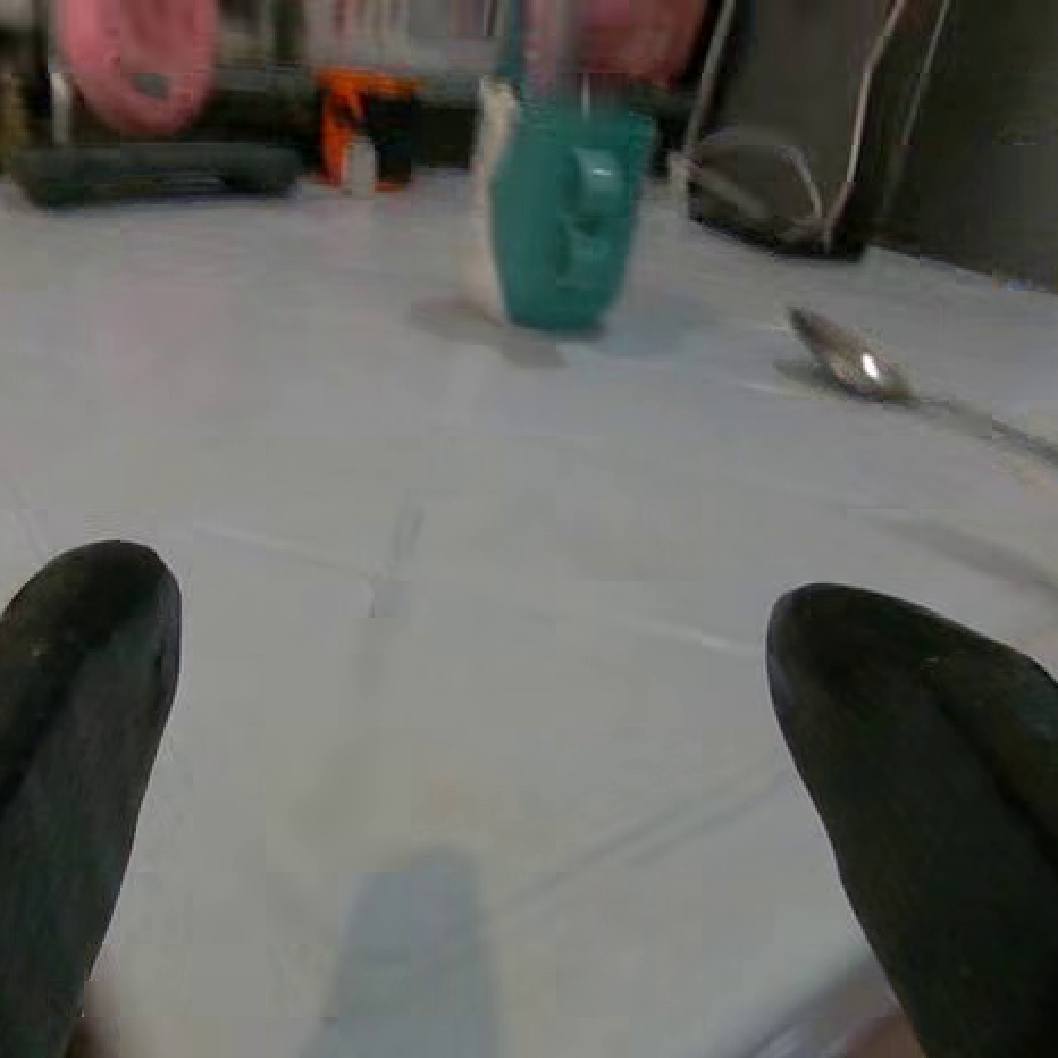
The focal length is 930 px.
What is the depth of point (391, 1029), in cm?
13.2
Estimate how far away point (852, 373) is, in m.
0.396
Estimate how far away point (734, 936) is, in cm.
15.3
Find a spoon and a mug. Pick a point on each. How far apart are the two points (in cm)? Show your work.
Spoon: pixel (847, 357), depth ~ 39.8 cm
Mug: pixel (559, 169), depth ~ 37.8 cm
Offset across the image ~ 14.7 cm
Depth offset = 39.8 - 37.8 = 2.0 cm
Total distance = sqrt(offset across the image**2 + depth offset**2) = sqrt(14.7**2 + 2.0**2) = 14.8 cm
